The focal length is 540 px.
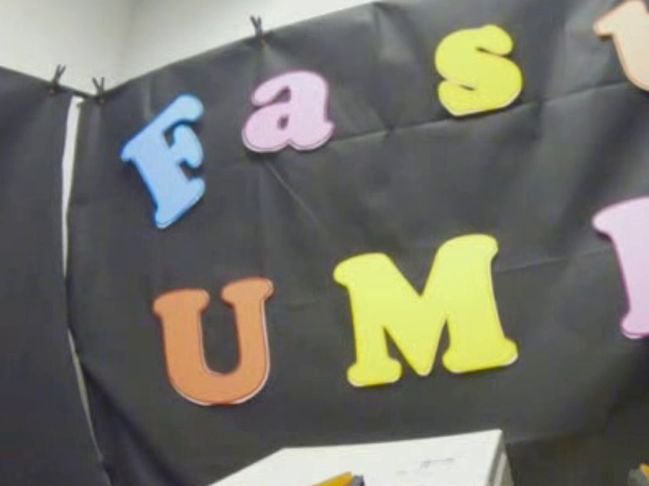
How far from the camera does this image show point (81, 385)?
1.27 meters

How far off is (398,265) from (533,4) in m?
0.77

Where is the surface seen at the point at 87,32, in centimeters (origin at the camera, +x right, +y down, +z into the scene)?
(-103.6, -95.6, 184.0)

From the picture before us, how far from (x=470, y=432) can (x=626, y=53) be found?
0.99m

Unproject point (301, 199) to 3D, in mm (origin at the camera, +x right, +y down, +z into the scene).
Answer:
(-54, -110, 1177)

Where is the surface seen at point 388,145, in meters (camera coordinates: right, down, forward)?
(0.133, -0.243, 1.128)

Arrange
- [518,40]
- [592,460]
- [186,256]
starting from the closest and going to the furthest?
[592,460] → [518,40] → [186,256]

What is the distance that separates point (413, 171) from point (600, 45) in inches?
21.30

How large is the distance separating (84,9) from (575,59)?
1.90m

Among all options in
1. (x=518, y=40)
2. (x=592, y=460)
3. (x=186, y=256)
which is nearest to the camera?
(x=592, y=460)

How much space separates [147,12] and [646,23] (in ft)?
6.19

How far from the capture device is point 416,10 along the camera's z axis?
3.792 ft

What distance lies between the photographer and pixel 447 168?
42.23 inches

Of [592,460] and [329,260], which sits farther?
[329,260]

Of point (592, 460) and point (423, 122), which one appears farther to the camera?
point (423, 122)

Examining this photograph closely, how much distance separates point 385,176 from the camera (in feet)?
3.67

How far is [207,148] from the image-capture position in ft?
4.22

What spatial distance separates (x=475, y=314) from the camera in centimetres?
98.2

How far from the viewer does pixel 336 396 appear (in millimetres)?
1058

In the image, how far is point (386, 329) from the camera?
104.1 cm

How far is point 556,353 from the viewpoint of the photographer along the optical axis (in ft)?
2.98

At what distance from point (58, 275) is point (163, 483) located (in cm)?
65.1
